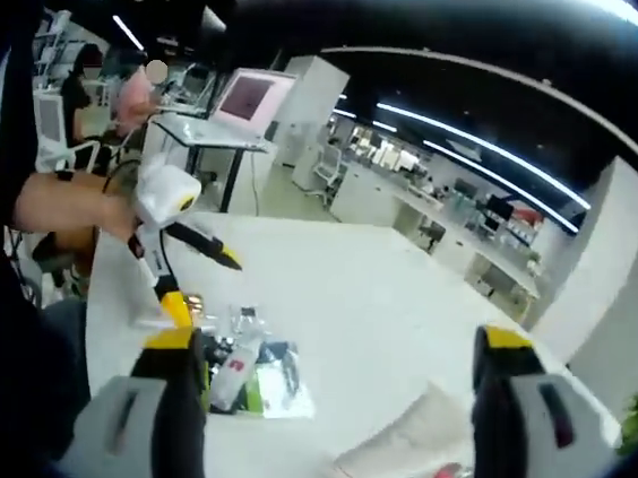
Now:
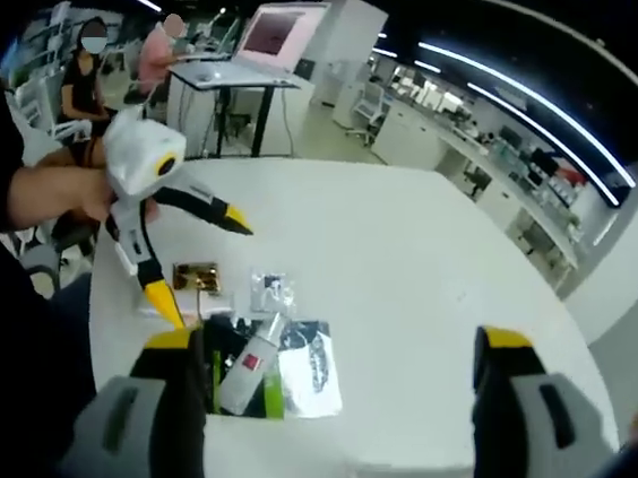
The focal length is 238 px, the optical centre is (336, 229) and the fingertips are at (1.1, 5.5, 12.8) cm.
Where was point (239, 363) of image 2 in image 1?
[225, 367]
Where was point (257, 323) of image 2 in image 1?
[238, 340]
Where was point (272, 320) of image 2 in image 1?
[252, 335]
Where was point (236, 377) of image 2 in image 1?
[224, 379]
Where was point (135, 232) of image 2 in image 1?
[156, 252]
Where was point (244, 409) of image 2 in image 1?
[231, 405]
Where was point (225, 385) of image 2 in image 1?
[214, 386]
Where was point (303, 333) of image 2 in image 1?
[275, 351]
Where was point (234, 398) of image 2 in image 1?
[222, 395]
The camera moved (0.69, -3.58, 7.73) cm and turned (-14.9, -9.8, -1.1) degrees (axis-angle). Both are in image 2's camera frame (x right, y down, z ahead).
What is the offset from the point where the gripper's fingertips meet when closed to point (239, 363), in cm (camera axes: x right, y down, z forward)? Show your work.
Match in image 1: (225, 367)
Lens distortion: large, but it mostly cancels out here
Without the rotation = (225, 367) rotated by (14.9, 9.8, 1.1) degrees = (278, 287)
Disparity in y = 287 - 363 = -76 px
Pixels from centre = 287 - 229 = 58 px
Depth = (focal length · move down - pixels from centre · move ahead) / disparity = (238 · (-3.58) - 58 · 7.73) / (-76) = (-852.04 - 448.34) / (-76) = -1300.38 / (-76) = 17.1 cm
Right of the camera ≈ -8.5 cm
Down from the camera ≈ 11.7 cm
Offset = (right, down, depth) - fingertips = (-8.5, 11.7, 17.1) - (1.1, 5.5, 12.8) = (-9.6, 6.2, 4.3) cm
Is that point where the fingertips would close? no
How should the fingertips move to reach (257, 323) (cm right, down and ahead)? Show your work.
Match in image 1: (238, 340)
Lens distortion: too large to triangulate
Depth by eye ≈ 24.7 cm
Right of the camera ≈ -9.1 cm
Down from the camera ≈ 10.9 cm
Offset = (right, down, depth) - fingertips = (-9.1, 10.9, 24.7) - (1.1, 5.5, 12.8) = (-10.2, 5.4, 11.9) cm
Is that point where the fingertips would close? no
